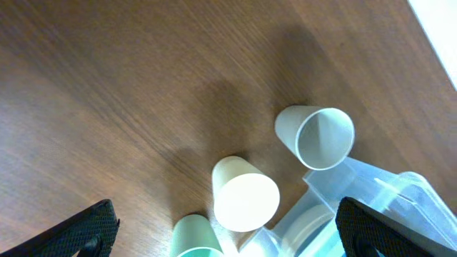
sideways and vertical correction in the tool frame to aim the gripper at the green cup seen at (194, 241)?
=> left: 42 millimeters, down: 174 millimeters
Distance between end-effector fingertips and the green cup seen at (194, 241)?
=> 216 millimeters
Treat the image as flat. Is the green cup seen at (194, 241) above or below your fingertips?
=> below
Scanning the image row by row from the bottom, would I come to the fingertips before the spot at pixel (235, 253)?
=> no
